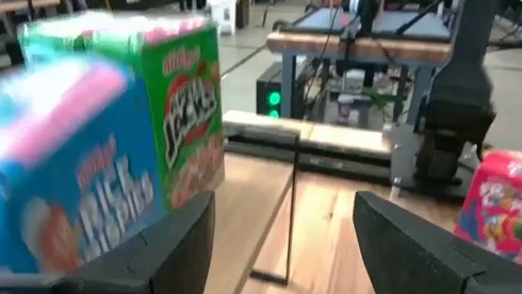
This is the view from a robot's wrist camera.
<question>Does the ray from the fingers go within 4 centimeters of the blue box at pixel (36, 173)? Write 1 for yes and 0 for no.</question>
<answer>0</answer>
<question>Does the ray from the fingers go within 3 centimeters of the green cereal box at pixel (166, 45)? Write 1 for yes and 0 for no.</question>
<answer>0</answer>
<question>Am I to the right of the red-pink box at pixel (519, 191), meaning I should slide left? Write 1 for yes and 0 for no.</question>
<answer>0</answer>
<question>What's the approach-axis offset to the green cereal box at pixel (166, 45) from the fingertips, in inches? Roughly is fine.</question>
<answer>4</answer>
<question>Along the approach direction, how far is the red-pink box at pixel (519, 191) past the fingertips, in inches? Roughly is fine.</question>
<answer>8</answer>
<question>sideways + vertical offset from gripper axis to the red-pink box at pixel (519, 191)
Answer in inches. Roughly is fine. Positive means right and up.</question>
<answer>[9, -4]</answer>
